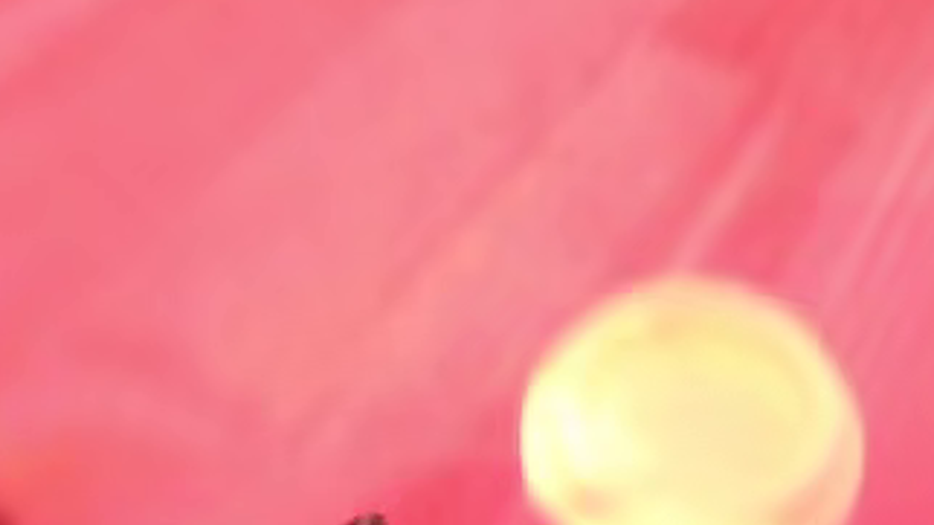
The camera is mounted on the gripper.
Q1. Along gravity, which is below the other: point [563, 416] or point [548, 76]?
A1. Point [548, 76] is lower.

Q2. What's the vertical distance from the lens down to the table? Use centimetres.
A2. The camera is at 14.8 cm.

